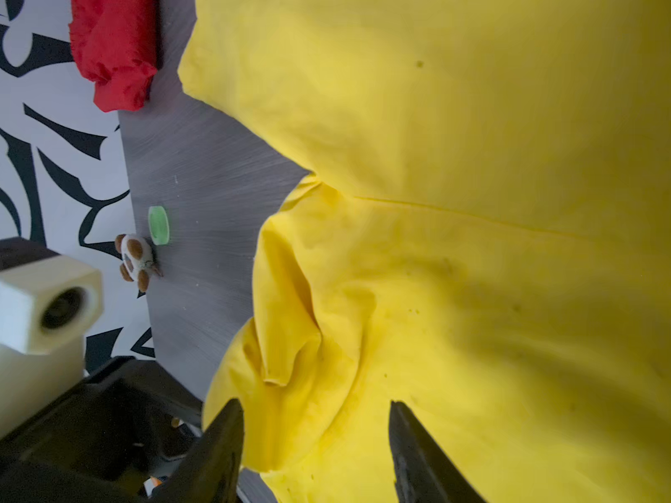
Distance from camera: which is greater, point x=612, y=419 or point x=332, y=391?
point x=332, y=391

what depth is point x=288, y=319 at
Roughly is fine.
151 mm

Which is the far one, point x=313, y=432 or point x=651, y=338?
point x=313, y=432

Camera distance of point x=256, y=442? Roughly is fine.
138 mm

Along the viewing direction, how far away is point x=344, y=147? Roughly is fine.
127 mm

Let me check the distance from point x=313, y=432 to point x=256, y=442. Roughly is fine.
33 mm

